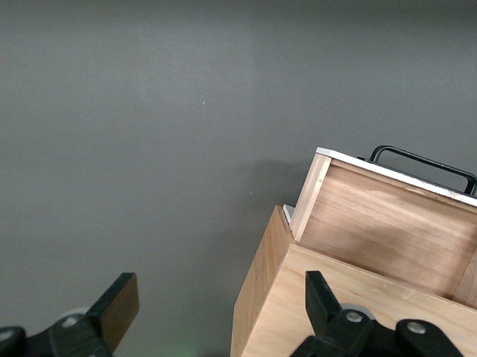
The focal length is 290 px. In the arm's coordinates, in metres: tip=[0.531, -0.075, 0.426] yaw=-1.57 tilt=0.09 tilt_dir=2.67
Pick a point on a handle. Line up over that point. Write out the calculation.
Handle: pixel (375, 156)
Spot straight below the gripper: (244, 176)
Offset right in the image ≈ 0.199 m
Offset up in the image ≈ 0.050 m
Image right, in the arm's axes = (cos(yaw), sin(yaw)) = (cos(-1.57), sin(-1.57)) = (0.001, -1.000)
Image up, in the arm's axes = (-sin(yaw), cos(yaw)) = (1.000, 0.001)
Move = offset right · image right + offset up · image up = 0.199 · (0.001, -1.000) + 0.050 · (1.000, 0.001) = (0.050, -0.199) m
Target = tip + move = (0.531, -0.075) + (0.050, -0.199) = (0.581, -0.274) m
Length of the move = √(0.050² + (-0.199)²) = 0.205 m
Lined up already (within 0.02 m)? 0.205 ≥ 0.02, so no
